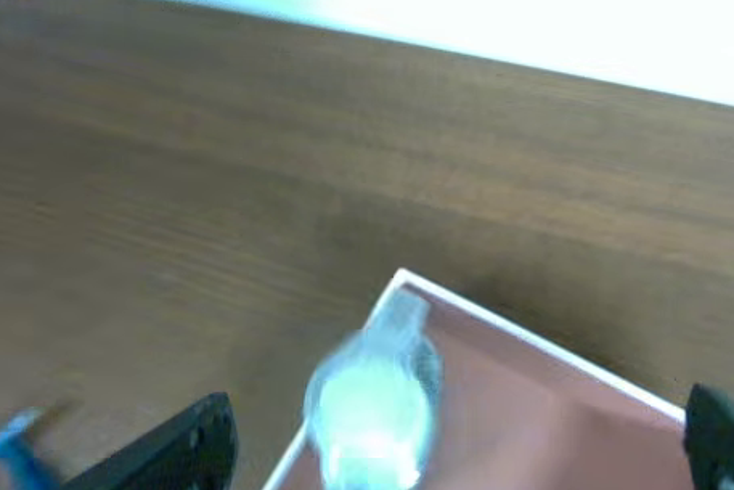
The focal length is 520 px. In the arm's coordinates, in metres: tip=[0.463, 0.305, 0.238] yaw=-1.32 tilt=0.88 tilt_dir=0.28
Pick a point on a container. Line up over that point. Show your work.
Container: at (575, 458)
Where the gripper would land: (455, 464)
Offset right in the picture ~ 0.071 m
Offset up in the picture ~ 0.003 m
Picture right, in the arm's axes = (cos(yaw), sin(yaw)) = (cos(-1.32), sin(-1.32)) = (0.248, -0.969)
Picture up, in the arm's axes = (-sin(yaw), cos(yaw)) = (0.969, 0.248)
Move = offset right * picture right + offset up * picture up = 0.071 * (0.248, -0.969) + 0.003 * (0.969, 0.248) = (0.021, -0.068) m
Target = tip + move = (0.463, 0.305) + (0.021, -0.068) = (0.484, 0.237) m
Length of the move = sqrt(0.021**2 + (-0.068)**2) = 0.071 m
Lined up before moving (within 0.02 m)? 0.071 >= 0.02, so no
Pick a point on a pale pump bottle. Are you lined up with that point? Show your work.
Pale pump bottle: at (368, 416)
Where the gripper would land: (455, 464)
Offset right in the picture ~ -0.026 m
Offset up in the picture ~ 0.009 m
Picture right, in the arm's axes = (cos(yaw), sin(yaw)) = (cos(-1.32), sin(-1.32)) = (0.248, -0.969)
Picture up, in the arm's axes = (-sin(yaw), cos(yaw)) = (0.969, 0.248)
Move = offset right * picture right + offset up * picture up = -0.026 * (0.248, -0.969) + 0.009 * (0.969, 0.248) = (0.002, 0.027) m
Target = tip + move = (0.463, 0.305) + (0.002, 0.027) = (0.465, 0.332) m
Length of the move = sqrt(0.002**2 + 0.027**2) = 0.027 m
Lined up (within 0.02 m)? 0.027 >= 0.02, so no
